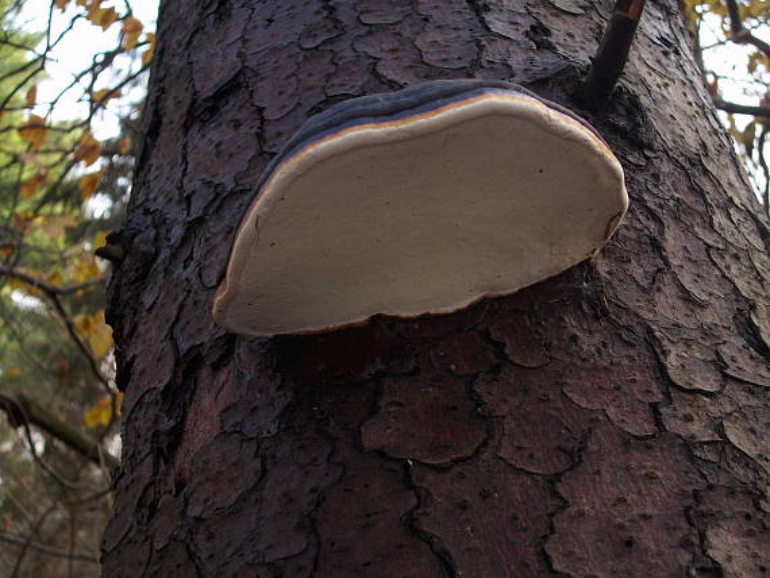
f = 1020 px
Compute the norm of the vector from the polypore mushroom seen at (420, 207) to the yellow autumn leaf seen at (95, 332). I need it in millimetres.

approximately 822 mm

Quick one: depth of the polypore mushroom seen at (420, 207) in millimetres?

approximately 473 mm

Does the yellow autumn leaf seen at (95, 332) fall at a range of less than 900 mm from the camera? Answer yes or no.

no

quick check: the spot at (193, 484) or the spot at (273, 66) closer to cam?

the spot at (193, 484)

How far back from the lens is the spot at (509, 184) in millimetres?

approximately 472 mm

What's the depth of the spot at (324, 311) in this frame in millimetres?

approximately 500 mm

